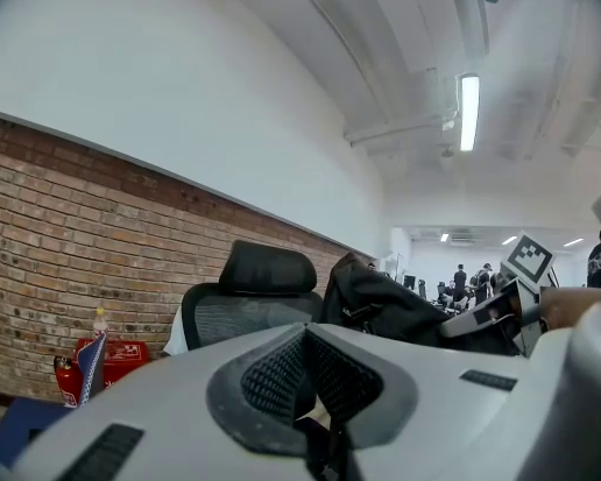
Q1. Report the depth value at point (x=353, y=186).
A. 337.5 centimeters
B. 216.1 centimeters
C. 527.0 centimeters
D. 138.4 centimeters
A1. B

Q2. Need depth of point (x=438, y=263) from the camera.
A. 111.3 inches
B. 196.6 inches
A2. B

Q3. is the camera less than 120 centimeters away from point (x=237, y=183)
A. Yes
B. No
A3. A

